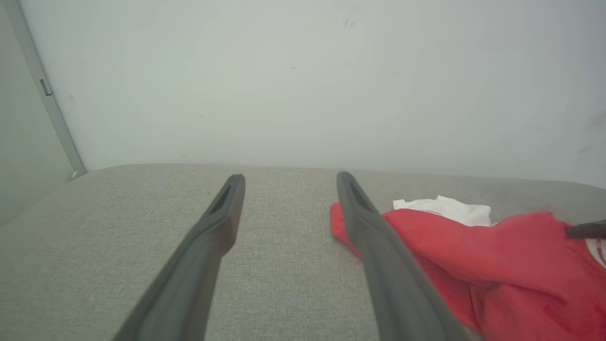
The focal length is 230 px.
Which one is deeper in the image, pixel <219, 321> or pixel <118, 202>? It's pixel <118, 202>.
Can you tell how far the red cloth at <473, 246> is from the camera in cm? 21 centimetres, roughly.
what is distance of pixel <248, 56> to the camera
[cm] Maybe 48 centimetres.
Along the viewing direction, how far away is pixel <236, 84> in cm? I'd say 51 centimetres.
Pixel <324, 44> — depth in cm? Looks like 48 centimetres.
